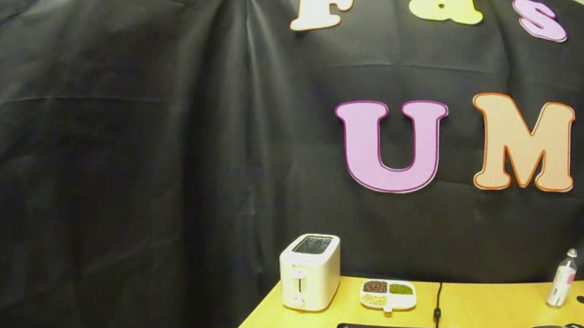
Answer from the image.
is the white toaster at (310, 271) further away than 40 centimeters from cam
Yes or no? Yes.
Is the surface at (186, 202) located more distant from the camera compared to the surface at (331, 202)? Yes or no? No.
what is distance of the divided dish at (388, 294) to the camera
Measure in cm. 64.9 centimeters.
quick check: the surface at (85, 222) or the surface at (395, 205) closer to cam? The surface at (85, 222).
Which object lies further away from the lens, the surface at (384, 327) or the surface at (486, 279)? The surface at (486, 279).
